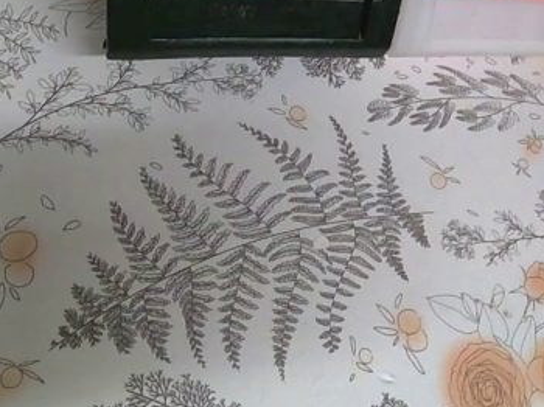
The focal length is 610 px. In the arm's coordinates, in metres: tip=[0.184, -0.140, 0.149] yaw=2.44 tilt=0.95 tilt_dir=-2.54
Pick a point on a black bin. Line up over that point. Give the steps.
Black bin: pixel (339, 5)
Going straight down, the gripper lands at: (155, 375)
Offset right in the picture ≈ 0.056 m
Offset up in the picture ≈ 0.136 m
Picture right, in the arm's axes = (cos(yaw), sin(yaw)) = (cos(2.44), sin(2.44)) = (-0.764, 0.645)
Picture up, in the arm's axes = (-sin(yaw), cos(yaw)) = (-0.645, -0.764)
Move = offset right × picture right + offset up × picture up = 0.056 × (-0.764, 0.645) + 0.136 × (-0.645, -0.764) = (-0.131, -0.068) m
New position = tip + move = (0.184, -0.140) + (-0.131, -0.068) = (0.053, -0.208) m
Length of the move = √((-0.131)² + (-0.068)²) = 0.148 m
Lined up to begin with (within 0.02 m)? 0.148 ≥ 0.02, so no
